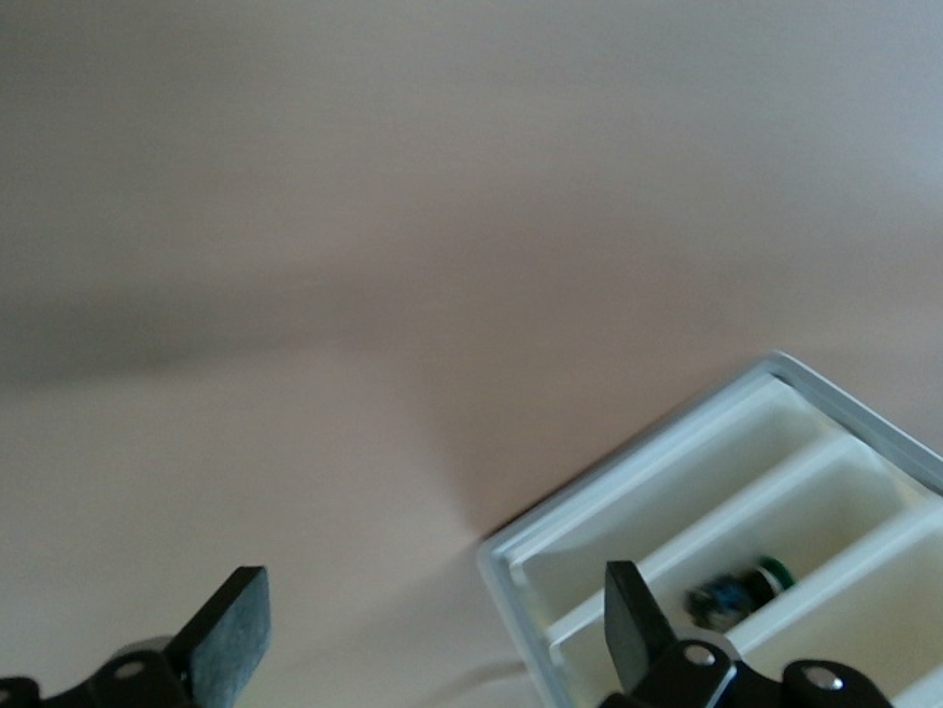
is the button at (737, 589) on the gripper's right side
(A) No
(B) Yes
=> B
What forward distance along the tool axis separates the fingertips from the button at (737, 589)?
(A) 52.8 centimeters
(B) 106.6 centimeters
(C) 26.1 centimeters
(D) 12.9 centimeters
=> C
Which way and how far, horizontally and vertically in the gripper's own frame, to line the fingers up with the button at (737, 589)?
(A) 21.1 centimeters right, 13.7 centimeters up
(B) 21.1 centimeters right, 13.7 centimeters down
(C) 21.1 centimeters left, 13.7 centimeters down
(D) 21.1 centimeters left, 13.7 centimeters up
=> B
